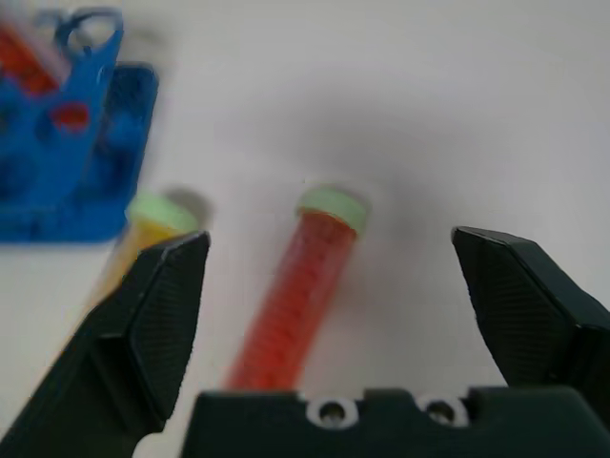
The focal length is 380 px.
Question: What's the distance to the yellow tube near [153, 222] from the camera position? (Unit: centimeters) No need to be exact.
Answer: 18

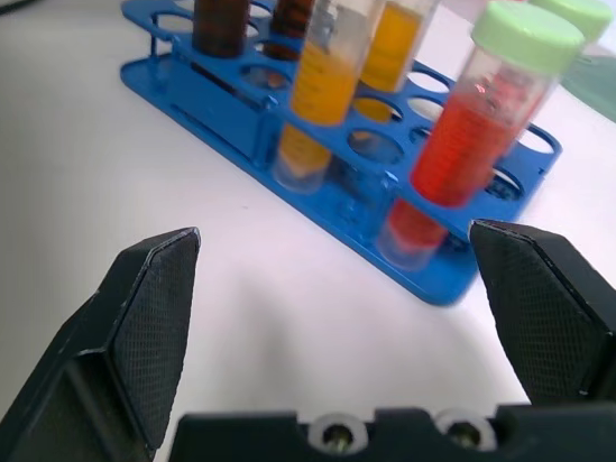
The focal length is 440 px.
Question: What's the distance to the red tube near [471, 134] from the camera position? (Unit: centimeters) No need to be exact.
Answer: 17

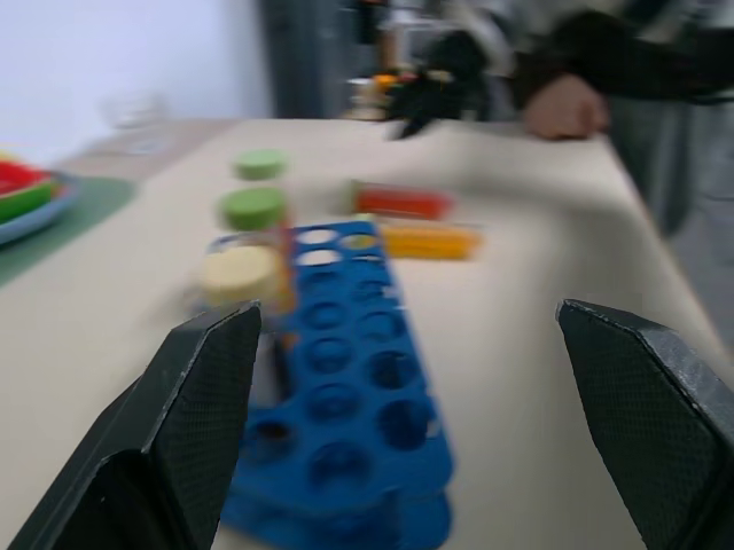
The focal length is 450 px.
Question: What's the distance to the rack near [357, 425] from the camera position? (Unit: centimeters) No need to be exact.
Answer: 21

